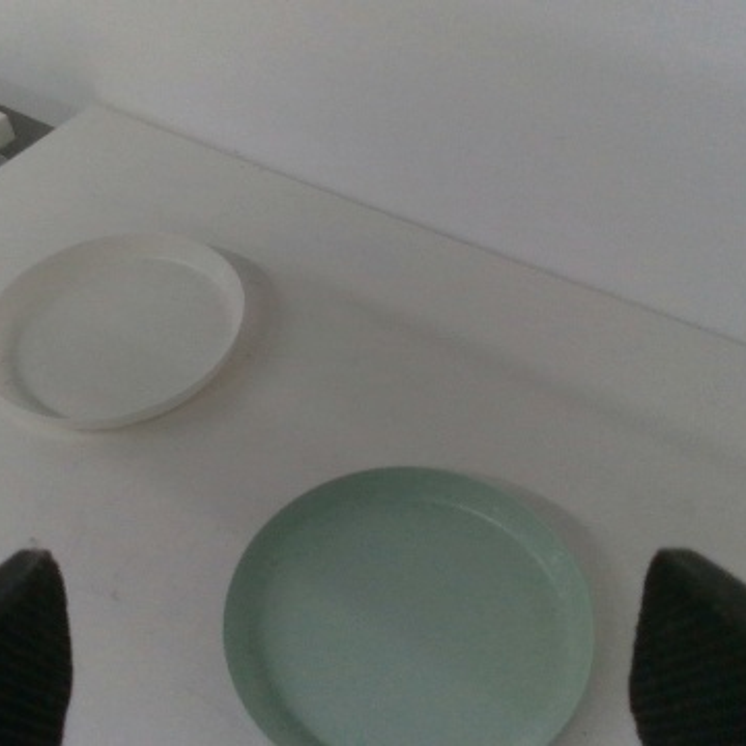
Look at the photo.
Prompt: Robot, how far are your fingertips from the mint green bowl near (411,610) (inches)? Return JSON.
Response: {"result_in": 15.5}

